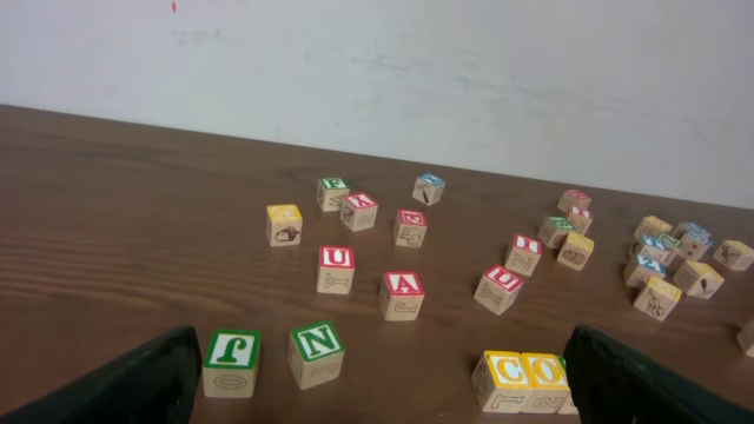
Question: To grab the blue-faced cube at 430,184, do I steer left or right?
Answer: right

Question: Would the hand remain short of the blue-faced cube at 430,184 following a 20 centimetres forward move along its axis? (Y/N)
Answer: Y

